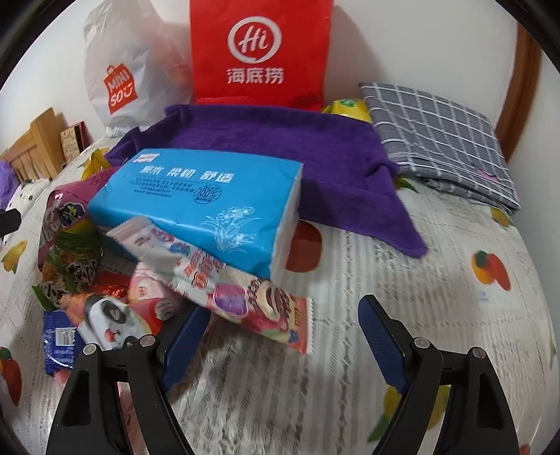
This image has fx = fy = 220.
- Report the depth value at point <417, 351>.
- 2.3 inches or so.
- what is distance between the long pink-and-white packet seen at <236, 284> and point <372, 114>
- My estimate is 12.7 inches.
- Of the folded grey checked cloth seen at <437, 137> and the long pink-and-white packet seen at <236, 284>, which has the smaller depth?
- The long pink-and-white packet is nearer the lens.
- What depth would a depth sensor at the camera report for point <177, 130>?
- Roughly 12.6 inches.
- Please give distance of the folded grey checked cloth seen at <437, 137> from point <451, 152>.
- I get 1.5 inches.
